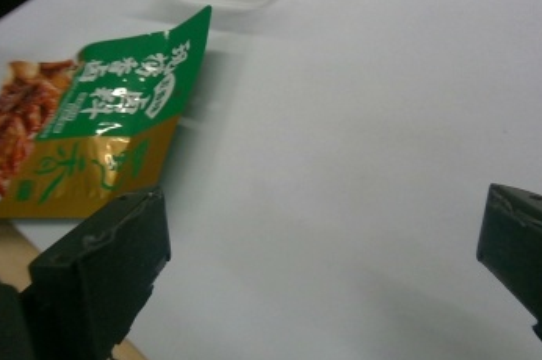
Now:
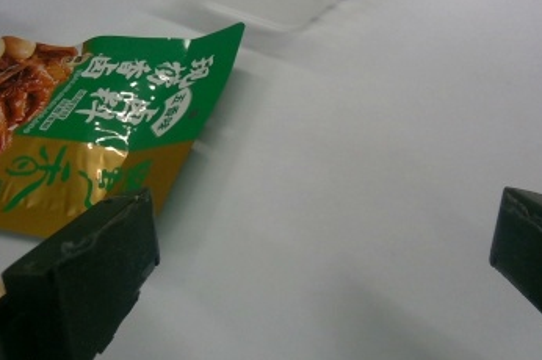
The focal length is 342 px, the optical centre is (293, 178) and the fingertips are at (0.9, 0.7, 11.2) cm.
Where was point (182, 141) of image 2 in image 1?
[169, 118]
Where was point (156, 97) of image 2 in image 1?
[146, 86]
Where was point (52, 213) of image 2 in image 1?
[77, 198]
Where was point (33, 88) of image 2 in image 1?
[42, 100]
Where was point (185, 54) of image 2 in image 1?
[166, 44]
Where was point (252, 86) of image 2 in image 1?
[231, 64]
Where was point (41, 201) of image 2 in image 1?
[66, 190]
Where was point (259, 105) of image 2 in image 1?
[237, 78]
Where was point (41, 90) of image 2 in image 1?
[49, 100]
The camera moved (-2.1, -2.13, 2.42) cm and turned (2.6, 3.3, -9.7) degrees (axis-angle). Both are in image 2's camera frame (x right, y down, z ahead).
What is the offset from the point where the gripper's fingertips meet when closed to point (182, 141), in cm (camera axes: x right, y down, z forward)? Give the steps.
Match in image 1: (169, 118)
Lens distortion: small
Corrected for the turn = (169, 118) rotated by (-2.6, -3.3, 9.7) degrees = (158, 111)
Parallax in y = 111 − 141 = -30 px
Pixels from centre = 111 − 178 = -67 px
Depth = (focal length × move down − pixels from centre × move ahead) / parallax = (342 × (-2.13) − (-67) × 2.42) / (-30) = (-728.46 − (-162.14)) / (-30) = -566.32 / (-30) = 18.9 cm
Right of the camera = (x − centre x) × depth / focal length = (182 − 293) × 18.9 / 342 = -6.1 cm
Down from the camera = (y − centre y) × depth / focal length = (141 − 178) × 18.9 / 342 = -2.0 cm
From the fingertips = (right, down, depth) − fingertips = (-6.1, -2.0, 18.9) − (0.9, 0.7, 11.2) = (-7.0, -2.7, 7.7) cm
If I closed now, would that point be between the fingertips? no
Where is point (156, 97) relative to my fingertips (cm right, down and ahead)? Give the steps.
Match in image 1: (146, 86)
Lens distortion: small
Corrected for the turn = (146, 86) rotated by (-2.6, -3.3, 9.7) degrees = (141, 75)
Parallax in y = 75 − 97 = -22 px
Pixels from centre = 75 − 178 = -103 px
Depth = (focal length × move down − pixels from centre × move ahead) / parallax = (342 × (-2.13) − (-103) × 2.42) / (-22) = (-728.46 − (-249.26)) / (-22) = -479.2 / (-22) = 21.8 cm
Right of the camera = (x − centre x) × depth / focal length = (156 − 293) × 21.8 / 342 = -8.7 cm
Down from the camera = (y − centre y) × depth / focal length = (97 − 178) × 21.8 / 342 = -5.2 cm
From the fingertips = (right, down, depth) − fingertips = (-8.7, -5.2, 21.8) − (0.9, 0.7, 11.2) = (-9.6, -5.9, 10.6) cm
If I closed now, would that point be between the fingertips? no
